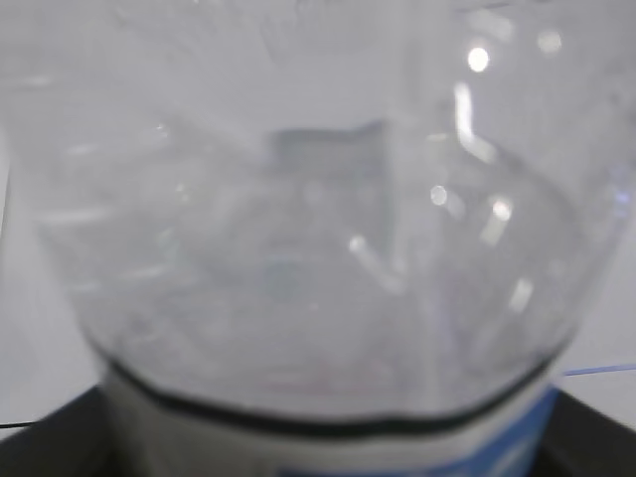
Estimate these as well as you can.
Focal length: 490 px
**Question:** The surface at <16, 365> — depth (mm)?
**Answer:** 423

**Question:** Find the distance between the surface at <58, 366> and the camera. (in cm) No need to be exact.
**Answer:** 42

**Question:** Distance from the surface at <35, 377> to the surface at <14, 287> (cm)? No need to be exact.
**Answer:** 8

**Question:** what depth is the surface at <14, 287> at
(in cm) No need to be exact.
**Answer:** 44

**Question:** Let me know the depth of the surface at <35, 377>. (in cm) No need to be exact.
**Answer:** 42

